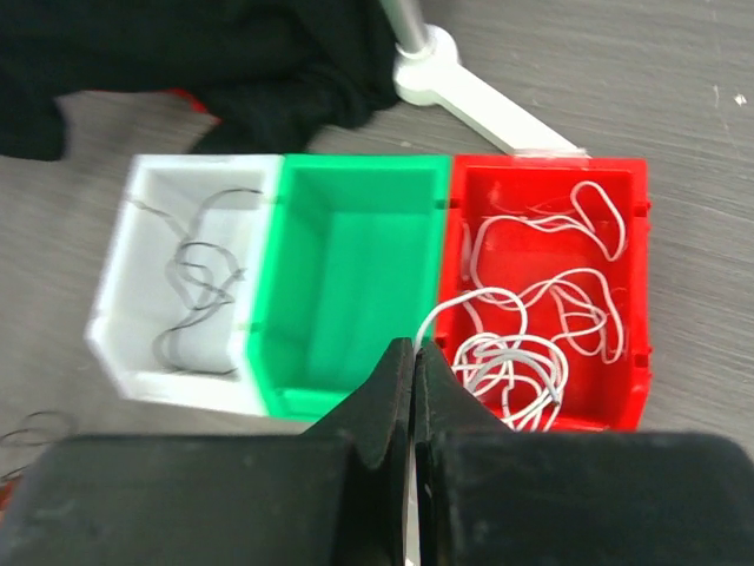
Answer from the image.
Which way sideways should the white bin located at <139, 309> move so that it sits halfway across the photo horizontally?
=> Right.
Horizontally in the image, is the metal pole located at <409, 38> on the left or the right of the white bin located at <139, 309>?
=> Right.
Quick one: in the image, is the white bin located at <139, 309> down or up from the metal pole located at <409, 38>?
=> Down.
